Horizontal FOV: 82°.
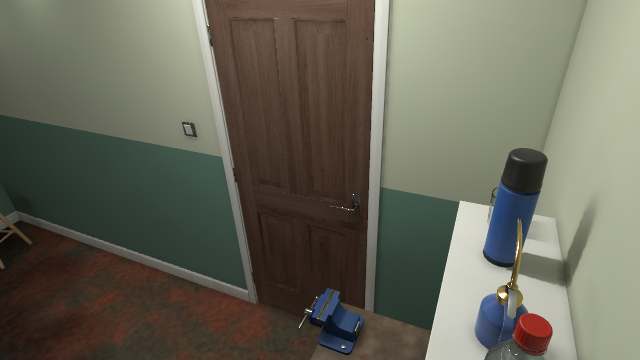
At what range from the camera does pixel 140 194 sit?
257.1 centimetres

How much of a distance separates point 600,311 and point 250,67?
154.4 cm

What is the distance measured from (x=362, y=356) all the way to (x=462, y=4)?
1247 mm

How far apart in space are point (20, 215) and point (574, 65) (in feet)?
14.658

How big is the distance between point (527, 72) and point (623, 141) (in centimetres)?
72.4

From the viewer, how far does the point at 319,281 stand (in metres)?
2.235

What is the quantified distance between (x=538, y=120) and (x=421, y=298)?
1.081m

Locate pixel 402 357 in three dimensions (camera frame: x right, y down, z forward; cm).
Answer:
(28.4, 61.1, 127.0)

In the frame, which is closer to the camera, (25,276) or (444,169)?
(444,169)

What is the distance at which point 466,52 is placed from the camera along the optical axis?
1.302 meters

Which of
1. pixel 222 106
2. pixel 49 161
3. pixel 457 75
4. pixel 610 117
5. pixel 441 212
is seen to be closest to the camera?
pixel 610 117

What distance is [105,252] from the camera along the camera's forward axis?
10.347ft

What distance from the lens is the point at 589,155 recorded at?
0.795m

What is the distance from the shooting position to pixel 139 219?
273.4 centimetres

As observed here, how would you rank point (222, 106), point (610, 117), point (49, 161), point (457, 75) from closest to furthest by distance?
point (610, 117) → point (457, 75) → point (222, 106) → point (49, 161)

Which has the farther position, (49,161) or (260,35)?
(49,161)

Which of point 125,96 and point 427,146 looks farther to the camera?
point 125,96

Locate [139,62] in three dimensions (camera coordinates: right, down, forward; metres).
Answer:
(-0.967, -0.629, 1.974)

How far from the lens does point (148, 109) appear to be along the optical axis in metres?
2.121

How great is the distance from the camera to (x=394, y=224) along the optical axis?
5.877ft

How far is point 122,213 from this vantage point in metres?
2.793

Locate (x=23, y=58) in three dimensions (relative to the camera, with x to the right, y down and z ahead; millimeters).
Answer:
(-1913, -784, 2378)

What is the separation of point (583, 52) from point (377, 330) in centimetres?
110.5
